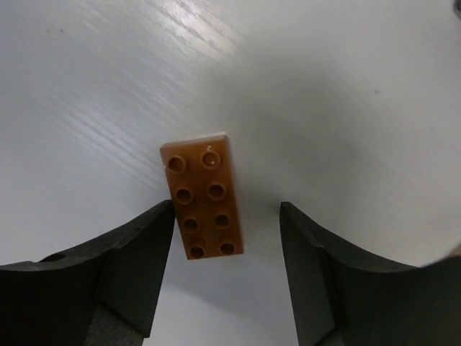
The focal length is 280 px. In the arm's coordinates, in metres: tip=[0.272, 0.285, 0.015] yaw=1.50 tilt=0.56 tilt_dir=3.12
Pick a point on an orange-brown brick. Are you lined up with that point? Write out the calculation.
Orange-brown brick: at (202, 196)
Where the gripper would land: (225, 207)
Gap right in the picture: about -0.011 m
Gap up in the picture: about 0.010 m
Picture right, in the arm's axes = (cos(yaw), sin(yaw)) = (cos(1.50), sin(1.50)) = (0.071, 0.997)
Picture up, in the arm's axes = (-sin(yaw), cos(yaw)) = (-0.997, 0.071)
Move = gap right * picture right + gap up * picture up = -0.011 * (0.071, 0.997) + 0.010 * (-0.997, 0.071) = (-0.011, -0.010) m
New position = tip + move = (0.272, 0.285) + (-0.011, -0.010) = (0.261, 0.275) m
Length of the move = sqrt((-0.011)^2 + (-0.010)^2) = 0.015 m
Lined up (within 0.02 m)? 0.015 < 0.02, so yes
